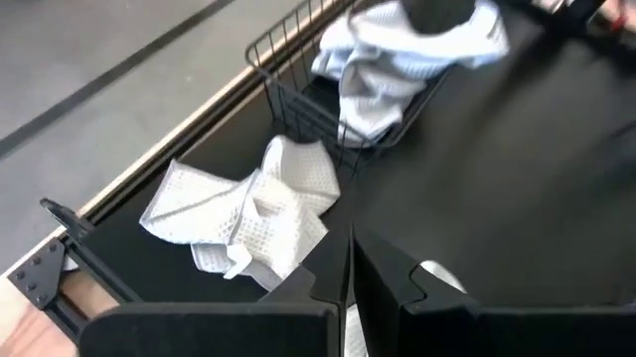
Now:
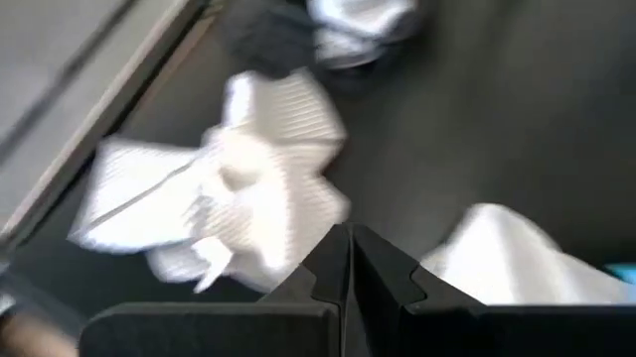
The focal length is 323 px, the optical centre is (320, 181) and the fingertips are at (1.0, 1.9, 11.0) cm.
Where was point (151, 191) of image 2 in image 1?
[200, 204]
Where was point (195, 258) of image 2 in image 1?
[224, 257]
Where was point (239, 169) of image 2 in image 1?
[267, 201]
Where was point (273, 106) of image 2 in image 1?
[295, 163]
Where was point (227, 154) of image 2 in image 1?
[260, 189]
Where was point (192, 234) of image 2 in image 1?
[226, 240]
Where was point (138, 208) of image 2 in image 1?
[190, 214]
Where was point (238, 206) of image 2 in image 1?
[263, 227]
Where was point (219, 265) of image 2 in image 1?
[241, 265]
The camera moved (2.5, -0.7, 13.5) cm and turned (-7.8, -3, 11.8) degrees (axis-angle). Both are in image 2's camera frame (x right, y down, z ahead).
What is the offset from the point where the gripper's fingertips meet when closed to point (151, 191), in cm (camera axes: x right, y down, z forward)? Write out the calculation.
Match in image 1: (200, 204)
Lens distortion: small
With the camera's turn undone = (200, 204) rotated by (7.8, 3, -11.8) degrees = (222, 182)
Shift in x = 222 - 151 = 71 px
Pixels from centre = 222 - 320 = -98 px
Depth = (focal length · move right - pixels from centre · move ahead) / shift = (323 · 2.5 - (-98) · 13.5) / 71 = (807.5 - (-1323)) / 71 = 2130.5 / 71 = 30.0 cm
Right of the camera ≈ -15.9 cm
Down from the camera ≈ 1.0 cm
Offset = (right, down, depth) - fingertips = (-15.9, 1.0, 30.0) - (1.0, 1.9, 11.0) = (-16.9, -0.9, 19.0) cm
If I closed now, would that point be between the fingertips? no
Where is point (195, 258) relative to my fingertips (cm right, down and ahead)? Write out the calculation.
Match in image 1: (224, 257)
Lens distortion: small
With the camera's turn undone = (224, 257) rotated by (7.8, 3, -11.8) degrees = (257, 227)
Shift in x = 257 - 195 = 62 px
Pixels from centre = 257 - 320 = -63 px
Depth = (focal length · move right - pixels from centre · move ahead) / shift = (323 · 2.5 - (-63) · 13.5) / 62 = (807.5 - (-850.5)) / 62 = 1658 / 62 = 26.7 cm
Right of the camera = (x - centre x) · depth / focal length = (195 - 320) · 26.7 / 323 = -10.3 cm
Down from the camera = (y - centre y) · depth / focal length = (258 - 181) · 26.7 / 323 = 6.4 cm
Offset = (right, down, depth) - fingertips = (-10.3, 6.4, 26.7) - (1.0, 1.9, 11.0) = (-11.3, 4.5, 15.7) cm
If I closed now, would that point be between the fingertips? no
